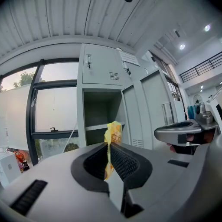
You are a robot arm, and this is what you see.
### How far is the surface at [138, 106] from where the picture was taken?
about 316mm

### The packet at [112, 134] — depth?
about 118mm

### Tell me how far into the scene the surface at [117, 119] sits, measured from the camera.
about 534mm

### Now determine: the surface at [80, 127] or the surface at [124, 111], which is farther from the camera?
the surface at [124, 111]

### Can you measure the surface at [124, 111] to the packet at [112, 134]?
about 287mm

